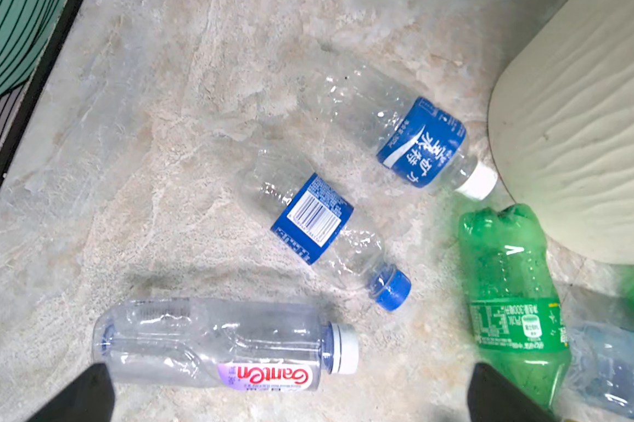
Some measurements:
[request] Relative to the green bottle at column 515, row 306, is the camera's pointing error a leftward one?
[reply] yes
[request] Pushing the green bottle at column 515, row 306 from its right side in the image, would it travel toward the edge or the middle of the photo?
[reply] the middle
